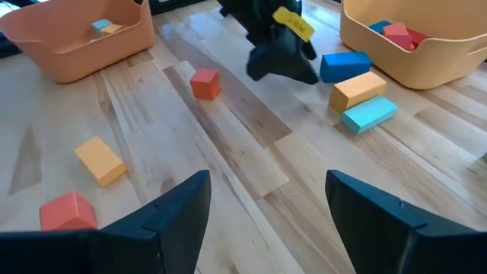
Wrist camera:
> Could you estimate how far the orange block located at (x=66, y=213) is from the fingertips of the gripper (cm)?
19.7
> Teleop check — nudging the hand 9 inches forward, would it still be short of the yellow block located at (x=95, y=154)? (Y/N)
N
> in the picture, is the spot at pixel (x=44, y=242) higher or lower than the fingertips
lower
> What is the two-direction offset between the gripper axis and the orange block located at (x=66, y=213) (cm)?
left 16.5 and down 7.7
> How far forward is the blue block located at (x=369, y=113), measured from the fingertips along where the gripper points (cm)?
18.3
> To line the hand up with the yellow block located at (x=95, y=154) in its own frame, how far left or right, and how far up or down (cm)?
left 17.8 and down 5.6
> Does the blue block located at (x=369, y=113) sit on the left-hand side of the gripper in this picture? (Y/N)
N
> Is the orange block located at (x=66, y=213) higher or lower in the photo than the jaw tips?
lower
